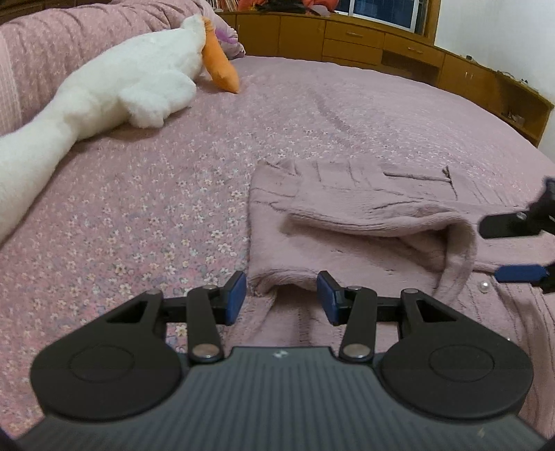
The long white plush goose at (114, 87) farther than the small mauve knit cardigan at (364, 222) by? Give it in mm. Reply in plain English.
The camera's distance to the long white plush goose at (114, 87) is greater than its distance to the small mauve knit cardigan at (364, 222) by 143 millimetres.
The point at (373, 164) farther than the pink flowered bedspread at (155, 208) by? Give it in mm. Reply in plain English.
The camera's distance to the point at (373, 164) is greater than its distance to the pink flowered bedspread at (155, 208) by 104 millimetres.
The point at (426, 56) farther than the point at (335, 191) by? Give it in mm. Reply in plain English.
The camera's distance to the point at (426, 56) is greater than its distance to the point at (335, 191) by 1499 millimetres.
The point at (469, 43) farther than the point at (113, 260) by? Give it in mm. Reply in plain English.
The camera's distance to the point at (469, 43) is greater than its distance to the point at (113, 260) by 1655 millimetres.
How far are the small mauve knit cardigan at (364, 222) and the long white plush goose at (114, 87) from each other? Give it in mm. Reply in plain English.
Straight-line distance, the small mauve knit cardigan at (364, 222) to the long white plush goose at (114, 87): 466 millimetres.
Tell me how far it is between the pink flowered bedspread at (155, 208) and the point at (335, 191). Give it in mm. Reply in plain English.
Straight-line distance, the pink flowered bedspread at (155, 208) to the point at (335, 191): 199 millimetres.
